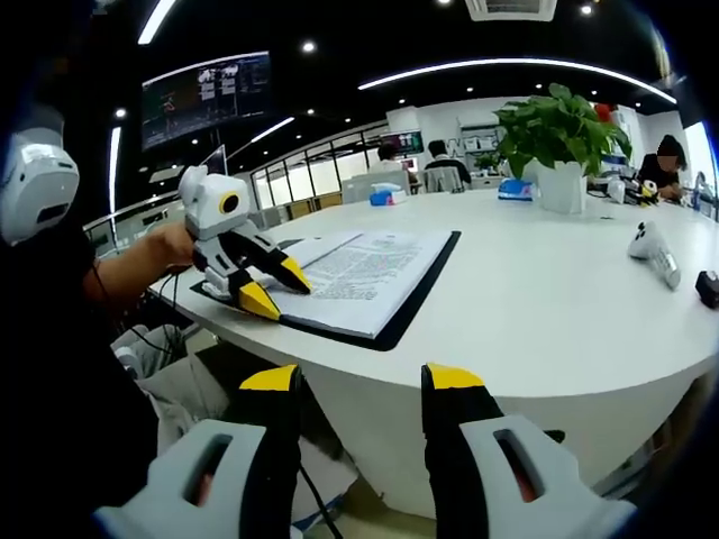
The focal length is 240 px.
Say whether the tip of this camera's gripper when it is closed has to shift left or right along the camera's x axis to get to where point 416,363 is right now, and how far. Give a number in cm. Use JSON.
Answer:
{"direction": "right", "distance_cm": 2.5}

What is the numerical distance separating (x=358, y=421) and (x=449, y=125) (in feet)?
18.095

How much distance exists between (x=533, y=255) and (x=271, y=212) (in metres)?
5.954

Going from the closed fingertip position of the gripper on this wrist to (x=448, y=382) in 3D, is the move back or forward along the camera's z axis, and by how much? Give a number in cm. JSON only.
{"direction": "back", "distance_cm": 4.8}

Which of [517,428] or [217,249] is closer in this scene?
[517,428]

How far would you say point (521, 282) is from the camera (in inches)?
7.79

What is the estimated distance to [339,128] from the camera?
16.707 feet

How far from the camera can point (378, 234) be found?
47.5cm

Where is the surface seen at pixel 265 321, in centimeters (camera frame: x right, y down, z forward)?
(-10.3, 6.0, 23.8)

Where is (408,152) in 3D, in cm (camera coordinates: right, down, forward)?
(68.9, -165.9, 310.6)

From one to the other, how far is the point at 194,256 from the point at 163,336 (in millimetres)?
831

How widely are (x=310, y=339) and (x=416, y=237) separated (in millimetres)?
280

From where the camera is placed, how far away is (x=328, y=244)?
0.486 meters

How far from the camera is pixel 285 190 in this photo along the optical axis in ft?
18.128

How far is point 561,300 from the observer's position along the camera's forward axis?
15.2cm

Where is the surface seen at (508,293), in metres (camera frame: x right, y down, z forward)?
(0.137, 0.025, 0.188)

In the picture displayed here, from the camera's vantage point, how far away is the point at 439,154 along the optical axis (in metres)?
2.293

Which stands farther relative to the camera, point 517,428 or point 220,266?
point 220,266

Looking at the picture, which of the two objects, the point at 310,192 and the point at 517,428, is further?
the point at 310,192

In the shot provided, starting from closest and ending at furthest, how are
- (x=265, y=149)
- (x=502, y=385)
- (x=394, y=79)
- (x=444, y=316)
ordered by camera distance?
(x=502, y=385) → (x=444, y=316) → (x=394, y=79) → (x=265, y=149)

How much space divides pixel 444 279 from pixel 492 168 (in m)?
3.341

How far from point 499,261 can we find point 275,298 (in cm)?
27.6

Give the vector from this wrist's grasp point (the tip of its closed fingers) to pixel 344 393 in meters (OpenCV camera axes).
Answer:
(-0.024, 0.043, 0.035)

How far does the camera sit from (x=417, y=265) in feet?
0.923

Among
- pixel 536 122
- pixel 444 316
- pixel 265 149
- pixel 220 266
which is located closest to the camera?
pixel 444 316

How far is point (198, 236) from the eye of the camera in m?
0.220

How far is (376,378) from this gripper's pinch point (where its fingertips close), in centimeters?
2.0
